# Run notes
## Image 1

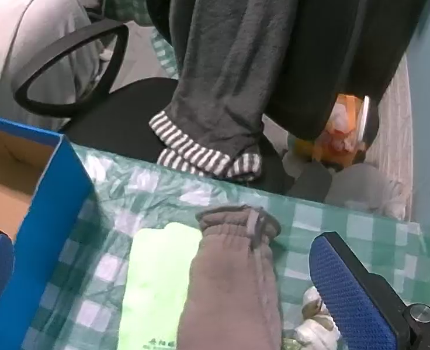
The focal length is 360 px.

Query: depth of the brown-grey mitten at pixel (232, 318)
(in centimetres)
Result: I'd estimate 33.4 cm.
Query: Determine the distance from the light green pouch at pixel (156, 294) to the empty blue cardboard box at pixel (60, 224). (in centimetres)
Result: roughly 13.5 cm
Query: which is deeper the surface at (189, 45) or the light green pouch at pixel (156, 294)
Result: The surface at (189, 45) is deeper.
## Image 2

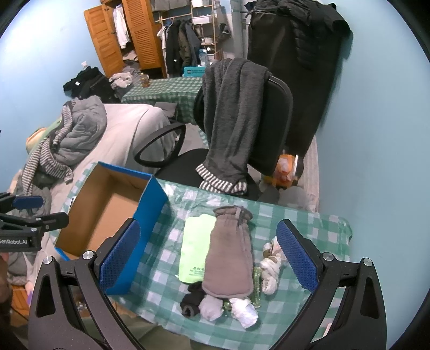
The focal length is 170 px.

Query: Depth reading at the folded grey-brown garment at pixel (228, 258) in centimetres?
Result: 31.3 cm from the camera.
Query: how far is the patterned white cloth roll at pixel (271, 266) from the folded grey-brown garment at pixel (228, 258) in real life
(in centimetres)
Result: Estimated: 9.5 cm.
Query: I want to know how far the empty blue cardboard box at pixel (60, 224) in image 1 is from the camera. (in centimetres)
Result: Roughly 38.0 cm.
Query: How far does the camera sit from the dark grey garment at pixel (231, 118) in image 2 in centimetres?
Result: The depth is 60.9 cm.
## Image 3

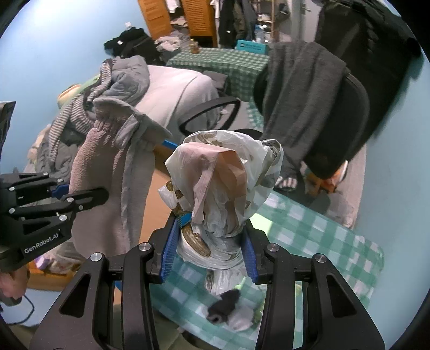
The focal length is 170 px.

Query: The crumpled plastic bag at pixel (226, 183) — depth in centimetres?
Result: Its depth is about 7.8 cm.
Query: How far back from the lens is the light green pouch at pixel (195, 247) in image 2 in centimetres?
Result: 37.2 cm or so.
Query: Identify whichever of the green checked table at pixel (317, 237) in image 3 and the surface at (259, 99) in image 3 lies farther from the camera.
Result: The surface at (259, 99) in image 3, by depth.
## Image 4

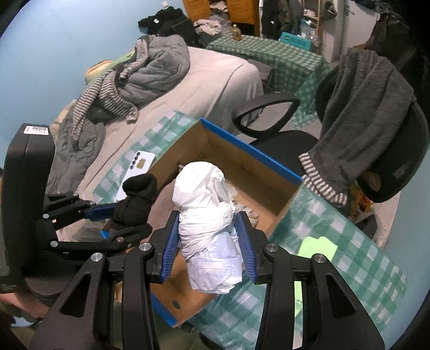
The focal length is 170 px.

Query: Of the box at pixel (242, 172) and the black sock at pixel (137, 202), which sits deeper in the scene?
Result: The box is the farther one.
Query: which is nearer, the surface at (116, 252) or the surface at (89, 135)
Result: The surface at (116, 252) is closer to the camera.
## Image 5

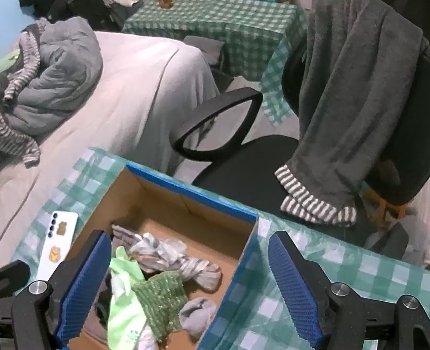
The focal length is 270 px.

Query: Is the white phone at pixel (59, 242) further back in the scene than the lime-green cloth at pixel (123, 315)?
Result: Yes.
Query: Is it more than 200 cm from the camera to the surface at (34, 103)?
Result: No.
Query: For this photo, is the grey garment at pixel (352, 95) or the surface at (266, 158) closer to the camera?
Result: Going with the grey garment at pixel (352, 95).
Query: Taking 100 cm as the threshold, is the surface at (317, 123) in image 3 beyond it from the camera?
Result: No.
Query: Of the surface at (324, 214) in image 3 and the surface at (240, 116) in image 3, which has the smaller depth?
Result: The surface at (324, 214) in image 3 is the nearer one.
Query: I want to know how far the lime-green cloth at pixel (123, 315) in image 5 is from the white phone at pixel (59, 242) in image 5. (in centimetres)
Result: Estimated: 22.8 cm.
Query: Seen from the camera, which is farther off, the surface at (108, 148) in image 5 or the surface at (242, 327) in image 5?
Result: Farther: the surface at (108, 148) in image 5
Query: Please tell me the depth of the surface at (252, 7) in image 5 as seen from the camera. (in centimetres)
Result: Estimated at 146.8 cm.
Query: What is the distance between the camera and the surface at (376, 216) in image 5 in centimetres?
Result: Looks like 79.8 cm.
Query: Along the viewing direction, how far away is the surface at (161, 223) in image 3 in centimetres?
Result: I'd say 37.8 cm.
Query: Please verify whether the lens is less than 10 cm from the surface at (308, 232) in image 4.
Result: No.
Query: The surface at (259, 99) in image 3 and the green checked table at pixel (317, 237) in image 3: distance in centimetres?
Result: Just about 54.1 cm.
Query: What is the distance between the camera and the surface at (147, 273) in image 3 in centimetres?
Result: 6.1 cm from the camera.
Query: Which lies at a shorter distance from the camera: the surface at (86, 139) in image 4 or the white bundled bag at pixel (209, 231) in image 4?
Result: The white bundled bag at pixel (209, 231) in image 4 sits closer.
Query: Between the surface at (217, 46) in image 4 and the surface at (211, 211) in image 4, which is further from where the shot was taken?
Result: I think the surface at (217, 46) in image 4.
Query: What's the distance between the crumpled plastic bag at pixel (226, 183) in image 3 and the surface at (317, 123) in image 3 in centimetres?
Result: approx 50.7 cm
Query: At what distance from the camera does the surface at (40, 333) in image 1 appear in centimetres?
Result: It's roughly 35.1 cm from the lens.
